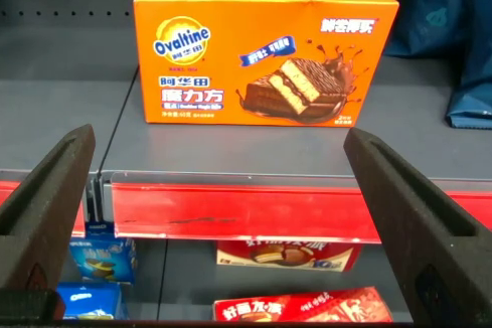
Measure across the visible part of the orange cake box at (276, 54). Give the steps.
Actual size ≈ 17.4 cm
Edges: (139, 52), (379, 57)
Apparent size = √((379 − 139)² + (57 − 52)²) = 240 px
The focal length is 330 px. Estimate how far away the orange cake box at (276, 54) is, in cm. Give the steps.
Distance from the camera = focal length × actual size / apparent size = 330 × 17.4 / 240 = 23.9 cm
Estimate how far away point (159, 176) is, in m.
0.236
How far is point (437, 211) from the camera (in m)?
0.083
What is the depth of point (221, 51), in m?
0.238
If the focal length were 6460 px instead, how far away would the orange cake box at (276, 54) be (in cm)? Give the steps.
Distance from the camera = focal length × actual size / apparent size = 6460 × 17.4 / 240 = 468.3 cm
